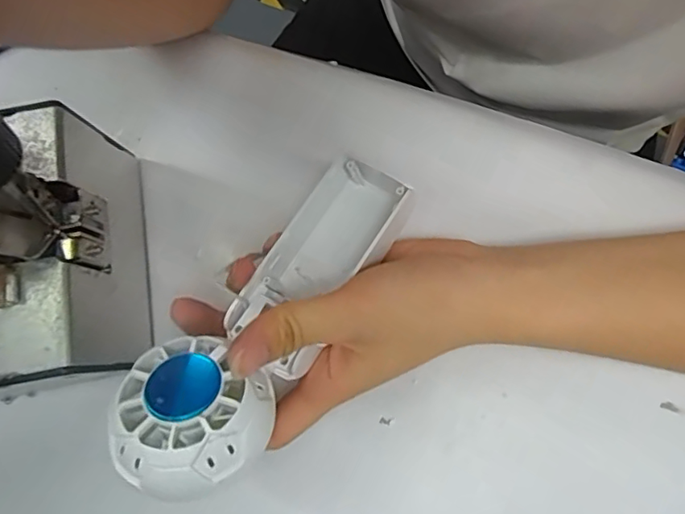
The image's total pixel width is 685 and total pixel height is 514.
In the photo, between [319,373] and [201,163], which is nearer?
[319,373]

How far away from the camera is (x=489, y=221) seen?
1.013ft

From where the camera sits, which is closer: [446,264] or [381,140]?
[446,264]

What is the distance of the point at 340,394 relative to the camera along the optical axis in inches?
10.16

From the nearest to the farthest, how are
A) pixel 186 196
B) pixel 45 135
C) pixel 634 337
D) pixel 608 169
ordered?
pixel 634 337 < pixel 45 135 < pixel 608 169 < pixel 186 196

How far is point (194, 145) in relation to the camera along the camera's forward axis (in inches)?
13.55

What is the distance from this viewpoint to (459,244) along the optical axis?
0.270 meters

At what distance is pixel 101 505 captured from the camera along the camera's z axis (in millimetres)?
314

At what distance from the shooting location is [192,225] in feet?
1.114

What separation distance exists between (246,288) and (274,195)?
0.300ft

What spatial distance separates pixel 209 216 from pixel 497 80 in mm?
246

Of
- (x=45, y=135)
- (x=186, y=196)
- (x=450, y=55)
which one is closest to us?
(x=45, y=135)

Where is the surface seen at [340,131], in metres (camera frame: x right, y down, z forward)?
(0.000, -0.081, 0.344)

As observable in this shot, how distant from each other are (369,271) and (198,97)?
177mm

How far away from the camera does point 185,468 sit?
0.213 metres

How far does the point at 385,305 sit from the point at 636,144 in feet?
1.317

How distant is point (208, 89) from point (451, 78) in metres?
0.214

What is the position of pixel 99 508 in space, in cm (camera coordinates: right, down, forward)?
(-12.3, 12.9, 31.4)

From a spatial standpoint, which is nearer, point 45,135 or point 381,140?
point 45,135

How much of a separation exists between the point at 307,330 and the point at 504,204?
0.488 feet

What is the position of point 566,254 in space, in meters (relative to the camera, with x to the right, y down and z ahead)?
(0.110, -0.002, 0.253)

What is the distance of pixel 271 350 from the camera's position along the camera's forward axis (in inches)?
9.04

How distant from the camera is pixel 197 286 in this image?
0.329m
